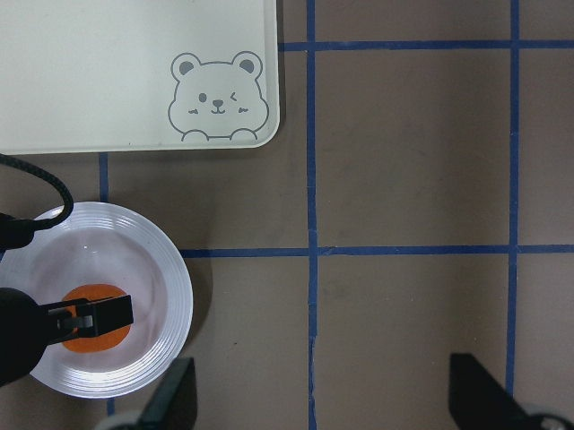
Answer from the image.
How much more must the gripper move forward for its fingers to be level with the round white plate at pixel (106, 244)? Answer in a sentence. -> The approach depth from the fingertips to the round white plate at pixel (106, 244) is about 0.319m.
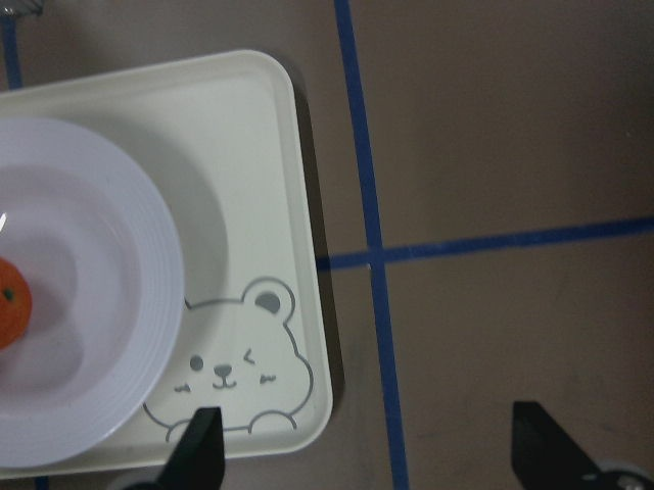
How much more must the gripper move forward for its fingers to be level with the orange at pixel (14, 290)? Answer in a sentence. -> The approach depth from the fingertips to the orange at pixel (14, 290) is about 0.157m.
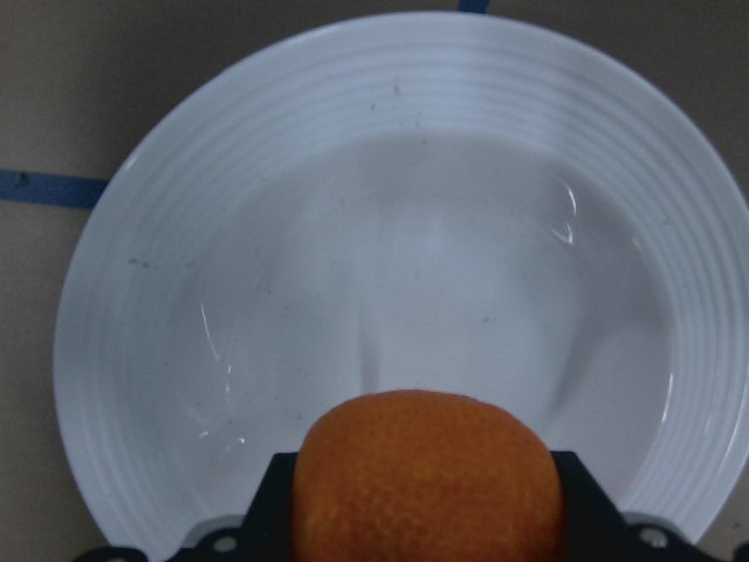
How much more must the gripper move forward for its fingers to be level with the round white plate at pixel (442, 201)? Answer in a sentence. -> The approach depth from the fingertips to the round white plate at pixel (442, 201) is about 0.008m.
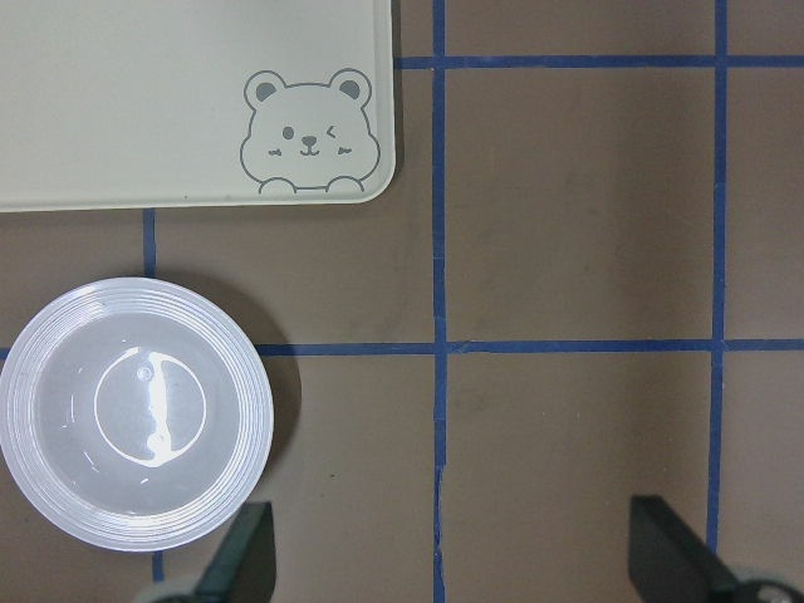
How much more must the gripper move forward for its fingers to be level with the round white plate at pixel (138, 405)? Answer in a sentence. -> The approach depth from the fingertips to the round white plate at pixel (138, 405) is about 0.326m.
